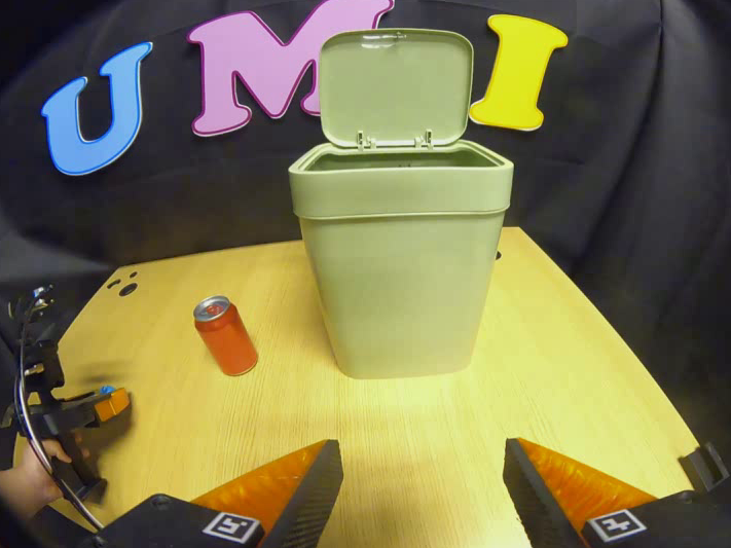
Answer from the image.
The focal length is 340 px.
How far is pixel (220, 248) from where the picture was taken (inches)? 30.6 in.
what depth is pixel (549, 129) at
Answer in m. 0.551 m.
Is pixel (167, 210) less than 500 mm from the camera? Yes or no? No.
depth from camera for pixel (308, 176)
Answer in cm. 25.9 cm.
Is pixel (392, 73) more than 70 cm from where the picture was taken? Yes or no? No.
